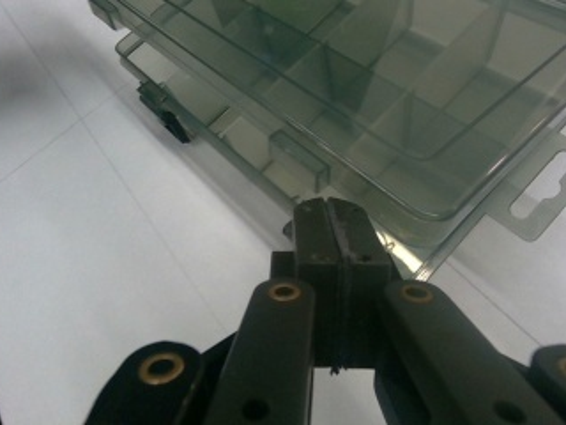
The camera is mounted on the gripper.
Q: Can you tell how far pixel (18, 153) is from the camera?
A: 0.258 m
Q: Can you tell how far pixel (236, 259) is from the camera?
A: 0.186 m
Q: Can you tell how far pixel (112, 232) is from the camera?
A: 0.212 m
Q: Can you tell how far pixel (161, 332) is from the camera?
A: 0.181 m
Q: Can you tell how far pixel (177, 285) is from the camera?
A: 0.189 m
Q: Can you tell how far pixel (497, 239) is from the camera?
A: 0.159 m
